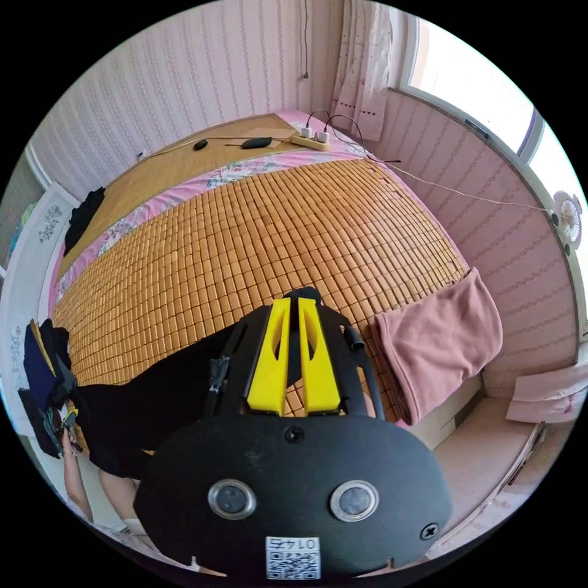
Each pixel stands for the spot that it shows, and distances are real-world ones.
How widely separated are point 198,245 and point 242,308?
0.240 metres

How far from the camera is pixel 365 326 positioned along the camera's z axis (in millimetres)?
344

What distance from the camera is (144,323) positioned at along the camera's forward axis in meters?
0.353

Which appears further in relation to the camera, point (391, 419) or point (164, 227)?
point (164, 227)

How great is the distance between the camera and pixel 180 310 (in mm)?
362

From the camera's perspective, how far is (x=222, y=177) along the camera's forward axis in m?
0.539

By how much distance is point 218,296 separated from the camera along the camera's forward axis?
0.373m

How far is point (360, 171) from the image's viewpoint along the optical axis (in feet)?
1.771

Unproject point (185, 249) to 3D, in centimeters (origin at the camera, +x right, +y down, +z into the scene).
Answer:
(-31.2, -14.6, 42.0)

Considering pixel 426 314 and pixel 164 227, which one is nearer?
pixel 426 314

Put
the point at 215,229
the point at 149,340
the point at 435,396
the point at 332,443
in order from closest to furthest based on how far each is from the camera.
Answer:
the point at 332,443 < the point at 435,396 < the point at 149,340 < the point at 215,229

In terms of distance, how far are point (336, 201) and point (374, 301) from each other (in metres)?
0.327

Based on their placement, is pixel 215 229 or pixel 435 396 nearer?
pixel 435 396

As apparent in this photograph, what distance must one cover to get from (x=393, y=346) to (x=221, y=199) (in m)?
0.640

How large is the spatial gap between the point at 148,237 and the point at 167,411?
1.805 ft

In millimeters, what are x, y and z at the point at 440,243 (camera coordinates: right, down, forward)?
(476, -189, 428)

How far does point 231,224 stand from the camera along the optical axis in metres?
0.445

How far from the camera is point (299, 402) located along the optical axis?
0.978 feet

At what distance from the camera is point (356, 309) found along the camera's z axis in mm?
355

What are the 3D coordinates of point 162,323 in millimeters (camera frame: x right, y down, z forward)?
(-334, 55, 355)

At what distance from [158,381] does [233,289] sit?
290 mm

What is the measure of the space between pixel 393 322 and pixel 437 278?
0.249 metres

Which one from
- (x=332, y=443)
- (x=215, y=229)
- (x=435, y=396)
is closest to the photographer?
(x=332, y=443)
